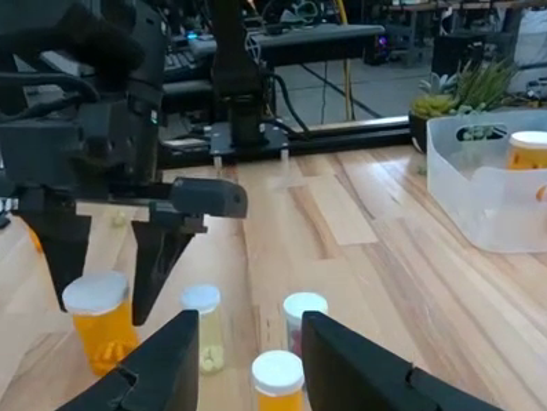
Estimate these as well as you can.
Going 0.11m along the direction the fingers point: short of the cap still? Yes.
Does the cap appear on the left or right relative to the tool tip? Left.
